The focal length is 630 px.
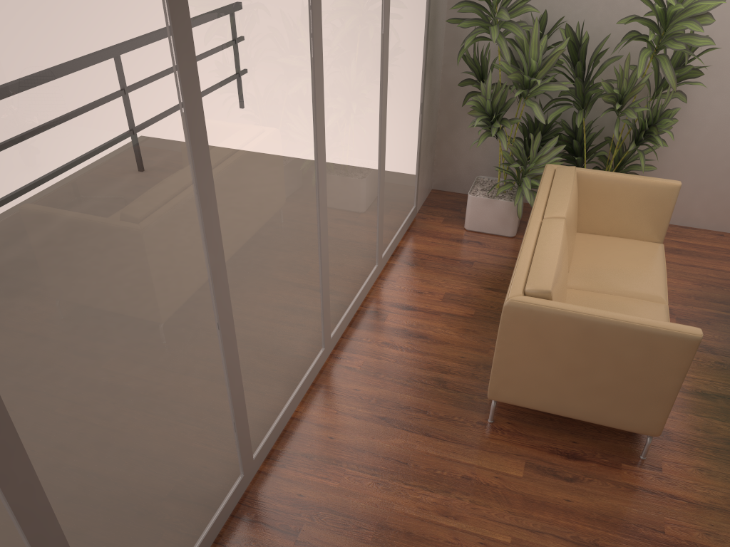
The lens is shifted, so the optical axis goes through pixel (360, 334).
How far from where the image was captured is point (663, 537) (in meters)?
2.84

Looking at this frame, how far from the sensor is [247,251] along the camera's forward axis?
99.7 inches

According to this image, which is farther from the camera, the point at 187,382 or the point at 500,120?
the point at 500,120

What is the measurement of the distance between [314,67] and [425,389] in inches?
71.6

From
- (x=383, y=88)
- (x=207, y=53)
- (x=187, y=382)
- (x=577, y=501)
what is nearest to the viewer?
(x=207, y=53)

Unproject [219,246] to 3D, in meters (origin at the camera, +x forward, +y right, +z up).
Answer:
(2.30, -0.51, 0.32)

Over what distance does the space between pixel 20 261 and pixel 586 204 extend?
3.70 metres

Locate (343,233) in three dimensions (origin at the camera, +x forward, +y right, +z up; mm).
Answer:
(3634, -99, 586)

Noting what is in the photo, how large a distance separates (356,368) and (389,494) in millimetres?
951

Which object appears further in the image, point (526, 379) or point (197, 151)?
point (526, 379)

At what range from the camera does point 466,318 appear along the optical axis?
4189 mm

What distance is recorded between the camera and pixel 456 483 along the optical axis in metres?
3.08

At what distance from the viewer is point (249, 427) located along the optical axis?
2926 mm

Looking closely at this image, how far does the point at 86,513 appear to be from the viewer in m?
1.89

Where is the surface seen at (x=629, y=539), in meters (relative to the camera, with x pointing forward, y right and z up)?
(2.83, 1.21, -0.92)

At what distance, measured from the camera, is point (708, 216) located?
5.16 metres

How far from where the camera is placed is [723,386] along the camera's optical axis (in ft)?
12.0

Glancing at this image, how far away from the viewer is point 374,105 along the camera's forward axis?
12.1ft

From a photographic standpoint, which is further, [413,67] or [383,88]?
[413,67]

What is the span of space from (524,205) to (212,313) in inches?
154

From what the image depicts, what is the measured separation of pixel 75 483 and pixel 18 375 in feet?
1.43

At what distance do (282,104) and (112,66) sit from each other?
1035 millimetres

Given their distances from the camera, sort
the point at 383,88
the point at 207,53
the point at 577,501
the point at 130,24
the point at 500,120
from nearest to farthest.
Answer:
the point at 130,24 < the point at 207,53 < the point at 577,501 < the point at 383,88 < the point at 500,120
